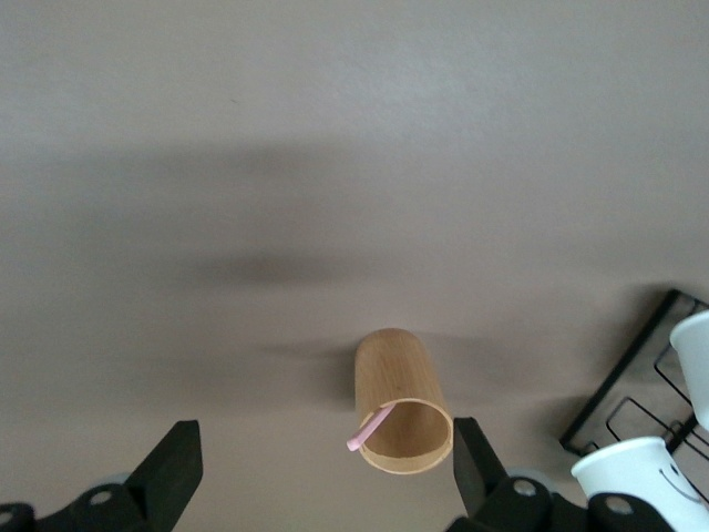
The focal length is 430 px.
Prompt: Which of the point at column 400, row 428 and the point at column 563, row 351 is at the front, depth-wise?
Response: The point at column 400, row 428.

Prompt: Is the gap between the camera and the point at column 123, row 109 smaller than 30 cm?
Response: Nope.

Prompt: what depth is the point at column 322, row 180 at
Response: 40.9 cm.

